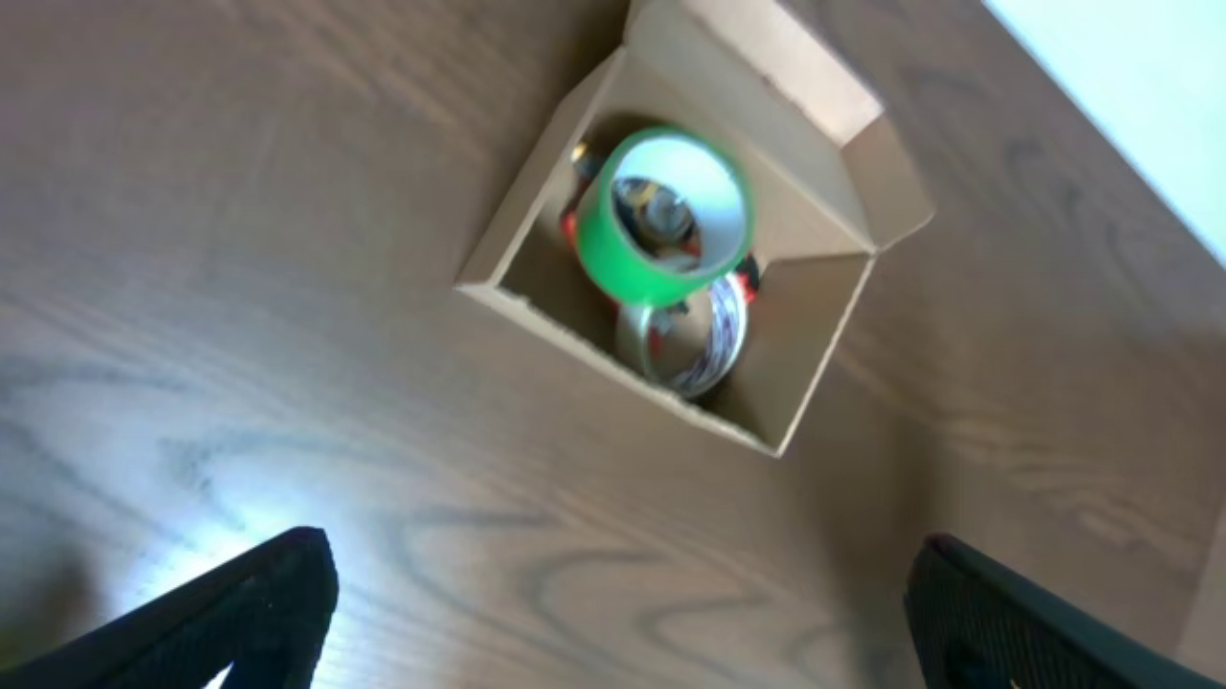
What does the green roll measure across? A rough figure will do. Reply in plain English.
Just about 87 mm.

